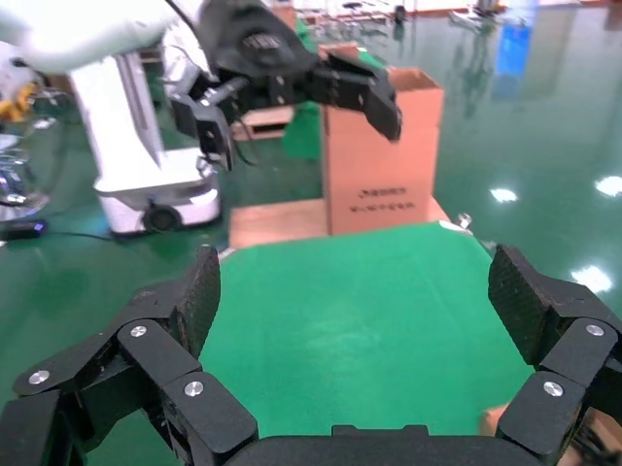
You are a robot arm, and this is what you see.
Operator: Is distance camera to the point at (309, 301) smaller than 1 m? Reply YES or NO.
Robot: YES
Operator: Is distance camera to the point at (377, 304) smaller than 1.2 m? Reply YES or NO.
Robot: YES
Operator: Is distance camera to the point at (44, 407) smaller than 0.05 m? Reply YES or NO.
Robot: NO
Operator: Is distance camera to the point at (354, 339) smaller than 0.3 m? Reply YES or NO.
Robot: NO
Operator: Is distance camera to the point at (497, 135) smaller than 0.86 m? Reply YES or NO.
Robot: NO
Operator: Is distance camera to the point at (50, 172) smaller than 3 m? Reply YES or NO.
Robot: YES
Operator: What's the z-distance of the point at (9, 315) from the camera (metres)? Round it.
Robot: 0.82 m.
